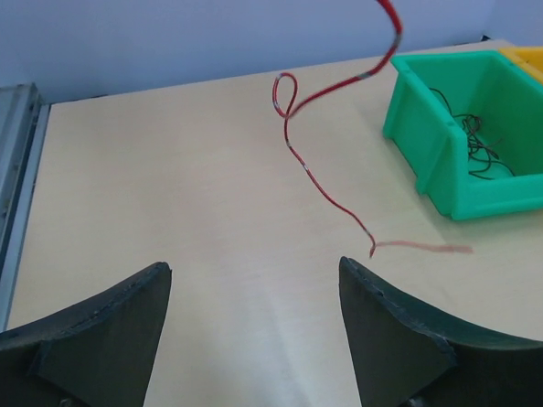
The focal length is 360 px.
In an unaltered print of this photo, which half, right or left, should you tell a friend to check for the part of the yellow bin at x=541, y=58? right
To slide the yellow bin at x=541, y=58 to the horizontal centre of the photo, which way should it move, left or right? left
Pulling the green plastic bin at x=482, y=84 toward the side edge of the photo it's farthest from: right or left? left
